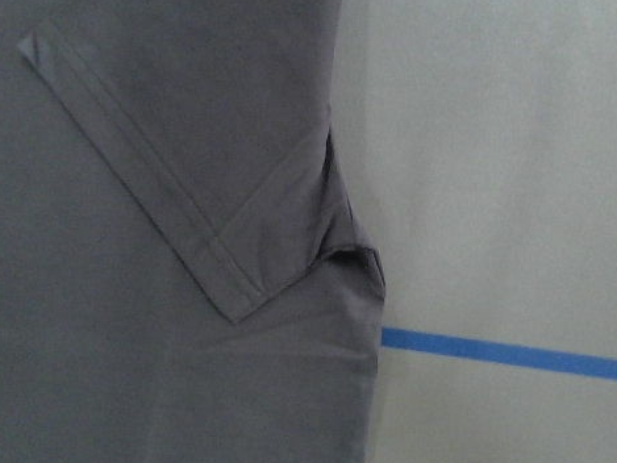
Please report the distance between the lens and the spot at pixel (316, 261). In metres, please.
Approx. 0.292 metres.
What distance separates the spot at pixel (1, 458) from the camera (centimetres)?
Approx. 32.0 centimetres.
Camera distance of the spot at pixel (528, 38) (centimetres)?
Approx. 27.8 centimetres.
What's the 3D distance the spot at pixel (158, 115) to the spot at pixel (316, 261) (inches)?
Approx. 4.1 inches.
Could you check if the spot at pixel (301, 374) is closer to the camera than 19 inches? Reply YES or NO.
YES.
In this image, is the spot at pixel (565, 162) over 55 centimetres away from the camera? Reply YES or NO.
NO.
